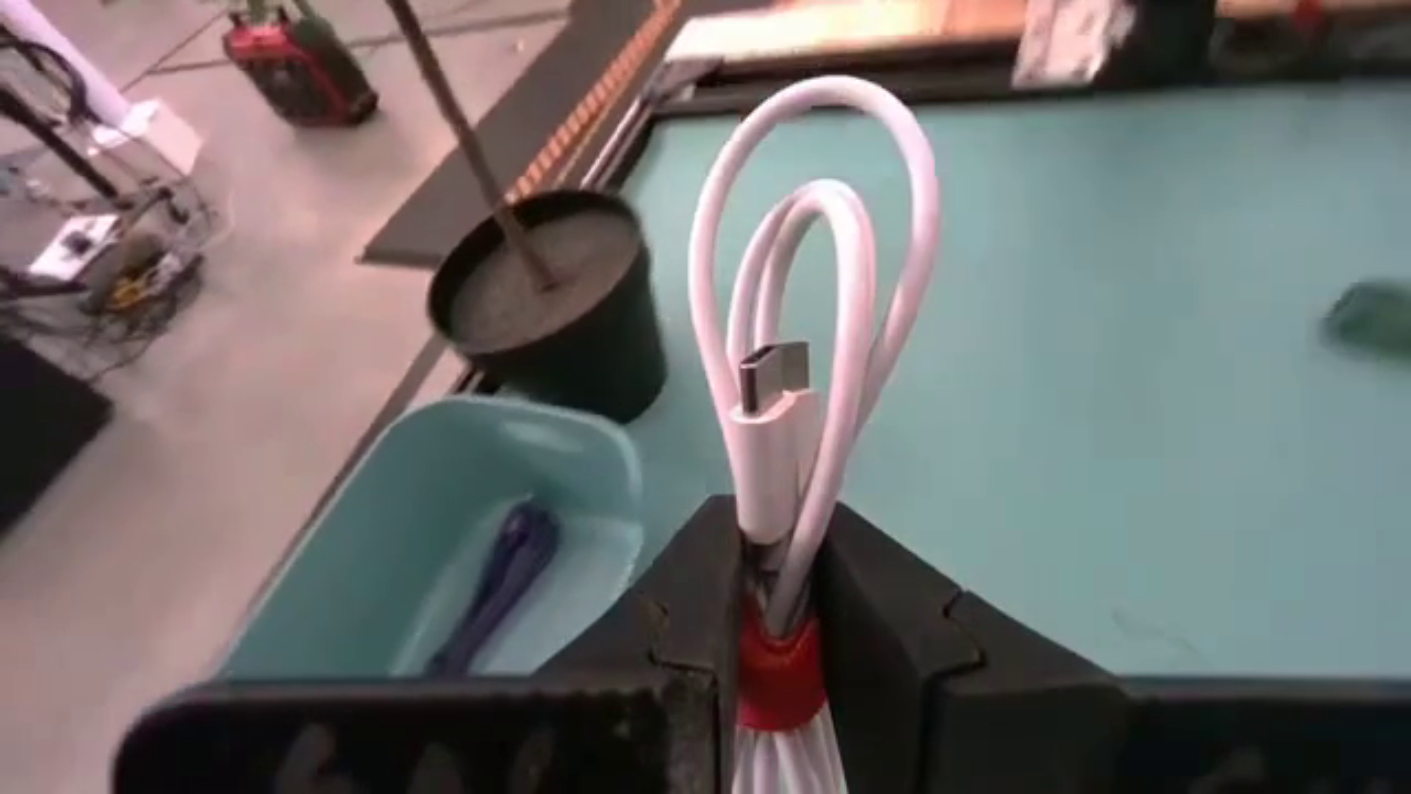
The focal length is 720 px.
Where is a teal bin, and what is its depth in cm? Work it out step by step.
Location: (364, 603)
Edge pixels: (428, 407), (434, 650)
Span in pixels = √((434 - 428)² + (650 - 407)²) = 243 px
Real span ≈ 12.1 cm
Depth = focal length · real span / span in pixels = 720 · 12.1 / 243 = 35.9 cm
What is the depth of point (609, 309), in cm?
33.6
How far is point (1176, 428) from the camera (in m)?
0.314
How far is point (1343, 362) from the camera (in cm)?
31.1
